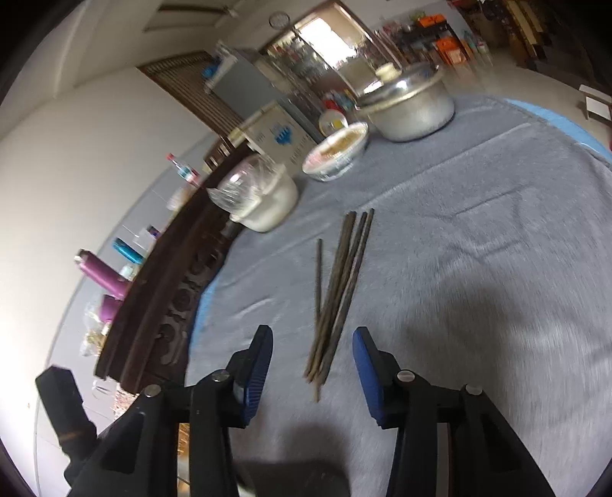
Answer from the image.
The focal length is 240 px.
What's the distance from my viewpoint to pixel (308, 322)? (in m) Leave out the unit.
0.283

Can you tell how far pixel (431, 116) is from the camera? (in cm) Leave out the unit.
30.1

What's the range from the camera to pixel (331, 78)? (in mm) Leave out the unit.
3212

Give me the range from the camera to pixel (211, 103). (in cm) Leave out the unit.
217.2

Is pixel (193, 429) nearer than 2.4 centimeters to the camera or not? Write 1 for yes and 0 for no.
0

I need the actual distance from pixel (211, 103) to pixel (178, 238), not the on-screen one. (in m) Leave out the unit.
2.688

